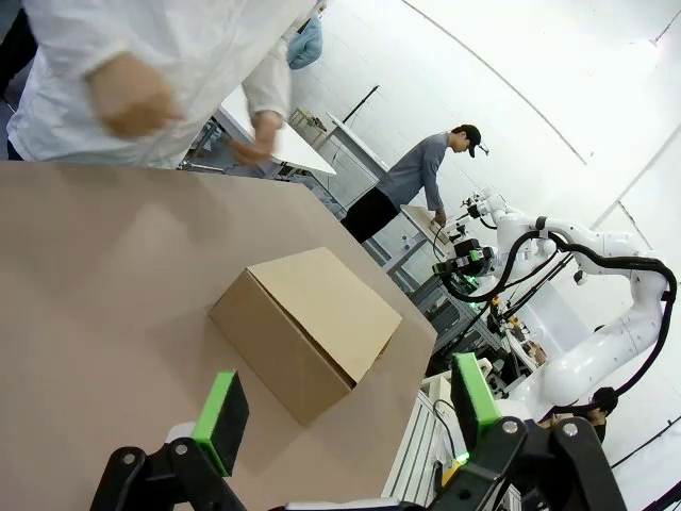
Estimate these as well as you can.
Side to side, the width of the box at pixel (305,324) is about 176 mm.
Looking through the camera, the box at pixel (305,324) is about 419 mm away.
